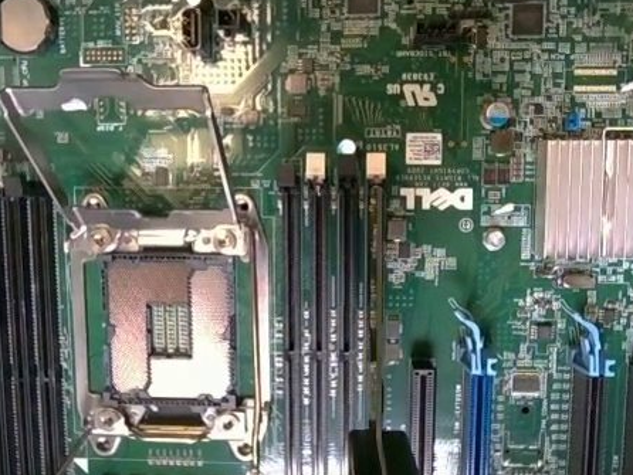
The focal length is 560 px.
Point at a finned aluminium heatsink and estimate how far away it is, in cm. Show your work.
Position in the image: (602, 209)
Opposite edges: (605, 139), (605, 257)
Size in the image = 257 − 139 = 118 px
Actual size ≈ 4.1 cm
Depth = focal length × actual size / size in the image = 560 × 4.1 / 118 = 19.5 cm
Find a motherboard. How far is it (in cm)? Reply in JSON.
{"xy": [281, 194], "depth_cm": 20.4}
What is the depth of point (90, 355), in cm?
21.7
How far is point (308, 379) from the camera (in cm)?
21.2
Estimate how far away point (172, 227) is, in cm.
20.1
